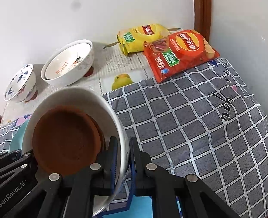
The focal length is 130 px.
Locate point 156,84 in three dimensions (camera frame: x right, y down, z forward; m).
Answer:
(0.055, -0.059, 0.315)

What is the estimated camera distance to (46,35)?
356mm

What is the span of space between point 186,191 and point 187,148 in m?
0.167

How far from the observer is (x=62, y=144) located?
0.113 m

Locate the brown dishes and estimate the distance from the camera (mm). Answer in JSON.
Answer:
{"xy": [66, 139], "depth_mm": 115}

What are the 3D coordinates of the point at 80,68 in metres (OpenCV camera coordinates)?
(-0.143, -0.109, 0.324)

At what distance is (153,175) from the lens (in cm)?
7.1

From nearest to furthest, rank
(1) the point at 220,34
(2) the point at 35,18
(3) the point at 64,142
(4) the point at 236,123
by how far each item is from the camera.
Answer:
(3) the point at 64,142
(4) the point at 236,123
(2) the point at 35,18
(1) the point at 220,34

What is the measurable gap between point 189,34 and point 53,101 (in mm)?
348

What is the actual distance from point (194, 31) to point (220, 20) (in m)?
0.204

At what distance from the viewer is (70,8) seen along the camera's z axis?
1.022ft

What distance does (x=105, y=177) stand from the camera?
70mm

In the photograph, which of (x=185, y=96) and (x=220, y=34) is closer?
(x=185, y=96)

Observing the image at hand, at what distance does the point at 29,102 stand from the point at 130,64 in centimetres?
40.8

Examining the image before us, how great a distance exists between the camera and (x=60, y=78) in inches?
12.22

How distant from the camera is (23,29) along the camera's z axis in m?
0.290

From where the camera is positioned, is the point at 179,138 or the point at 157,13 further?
the point at 157,13

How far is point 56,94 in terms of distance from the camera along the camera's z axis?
4.77 inches
